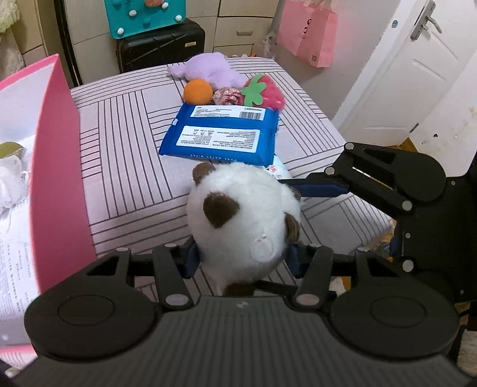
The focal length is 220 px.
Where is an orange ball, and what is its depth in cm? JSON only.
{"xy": [197, 91], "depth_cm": 26.8}
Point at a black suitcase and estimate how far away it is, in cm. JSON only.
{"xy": [161, 48], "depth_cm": 68.3}
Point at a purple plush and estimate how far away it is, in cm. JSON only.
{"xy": [209, 70], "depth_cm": 29.8}
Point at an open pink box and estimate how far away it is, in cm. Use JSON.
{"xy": [57, 167], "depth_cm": 13.7}
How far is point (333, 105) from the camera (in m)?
0.891
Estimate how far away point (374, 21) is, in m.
0.527
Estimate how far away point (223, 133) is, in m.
0.237
